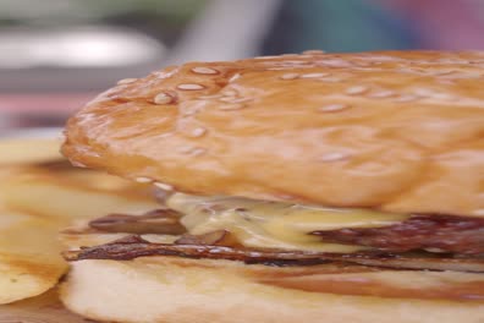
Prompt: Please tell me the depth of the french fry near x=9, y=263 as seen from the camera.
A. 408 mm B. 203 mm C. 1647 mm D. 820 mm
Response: B. 203 mm

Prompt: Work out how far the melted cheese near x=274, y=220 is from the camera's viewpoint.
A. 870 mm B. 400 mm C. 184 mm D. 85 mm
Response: C. 184 mm

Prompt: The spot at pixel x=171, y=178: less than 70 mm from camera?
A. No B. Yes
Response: A. No

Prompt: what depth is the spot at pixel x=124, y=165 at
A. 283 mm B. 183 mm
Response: B. 183 mm

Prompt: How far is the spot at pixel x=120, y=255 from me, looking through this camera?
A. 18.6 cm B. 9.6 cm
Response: A. 18.6 cm

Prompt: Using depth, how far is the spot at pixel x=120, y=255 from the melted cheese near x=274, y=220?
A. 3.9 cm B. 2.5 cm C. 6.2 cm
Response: B. 2.5 cm

